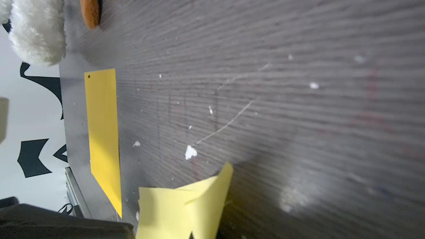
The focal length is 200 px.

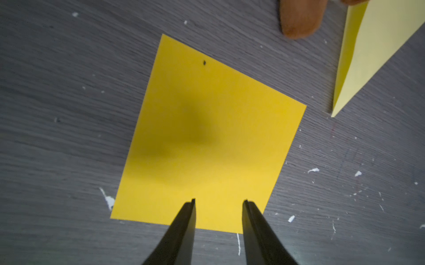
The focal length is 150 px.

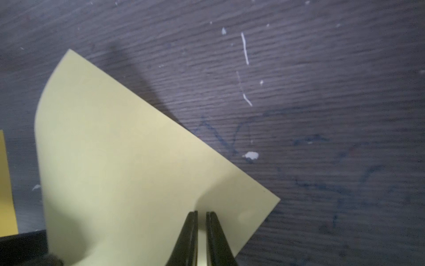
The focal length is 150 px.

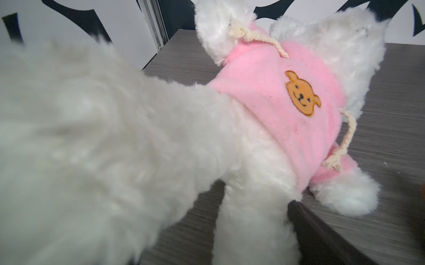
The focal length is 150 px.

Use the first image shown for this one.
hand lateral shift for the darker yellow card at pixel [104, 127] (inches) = 4.9 to the left
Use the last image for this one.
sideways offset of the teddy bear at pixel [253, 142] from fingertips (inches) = 0.9 to the right
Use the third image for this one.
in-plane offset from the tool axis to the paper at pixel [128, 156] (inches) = 2.1 to the left, then 1.2 up
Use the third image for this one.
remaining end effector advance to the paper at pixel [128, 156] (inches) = 0.8
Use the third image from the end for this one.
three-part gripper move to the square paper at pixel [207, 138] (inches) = 0.3 to the left, then 0.8 up, then 2.0 forward
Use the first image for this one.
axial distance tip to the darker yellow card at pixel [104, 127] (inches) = 5.7
